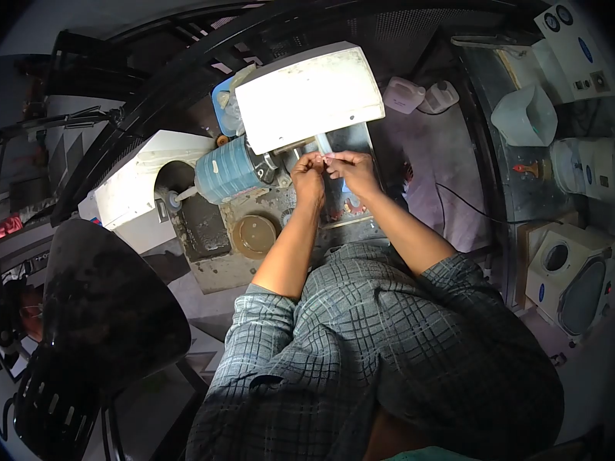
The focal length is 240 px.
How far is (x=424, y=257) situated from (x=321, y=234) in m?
0.33

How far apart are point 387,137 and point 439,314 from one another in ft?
3.84

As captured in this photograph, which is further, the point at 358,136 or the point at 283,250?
the point at 358,136

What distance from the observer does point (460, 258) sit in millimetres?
342

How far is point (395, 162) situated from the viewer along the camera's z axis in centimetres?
121.4

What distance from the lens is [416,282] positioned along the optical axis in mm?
389

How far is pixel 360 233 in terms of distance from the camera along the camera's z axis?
64.4cm

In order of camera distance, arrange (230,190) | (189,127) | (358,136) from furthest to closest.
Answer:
(189,127), (358,136), (230,190)

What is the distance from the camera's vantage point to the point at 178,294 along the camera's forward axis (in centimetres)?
170.5

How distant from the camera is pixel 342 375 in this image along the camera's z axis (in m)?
0.22

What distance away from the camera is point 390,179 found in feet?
3.97

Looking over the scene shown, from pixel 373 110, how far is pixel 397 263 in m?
0.29

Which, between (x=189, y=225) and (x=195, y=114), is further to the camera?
(x=189, y=225)

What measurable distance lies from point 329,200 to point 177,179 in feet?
1.55

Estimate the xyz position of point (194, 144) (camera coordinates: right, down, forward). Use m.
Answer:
(-0.302, -0.235, 0.552)

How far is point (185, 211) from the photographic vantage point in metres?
0.71

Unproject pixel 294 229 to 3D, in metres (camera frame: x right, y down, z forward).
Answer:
(-0.025, -0.002, 0.452)

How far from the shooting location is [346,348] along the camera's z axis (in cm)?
27.4

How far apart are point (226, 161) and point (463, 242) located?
1412 mm

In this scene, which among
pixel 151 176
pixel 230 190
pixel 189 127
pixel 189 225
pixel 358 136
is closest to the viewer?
pixel 151 176

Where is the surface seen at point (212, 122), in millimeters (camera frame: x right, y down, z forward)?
(-294, -341, 640)

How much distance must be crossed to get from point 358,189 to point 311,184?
96 mm

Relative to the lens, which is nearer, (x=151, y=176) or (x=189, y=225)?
(x=151, y=176)
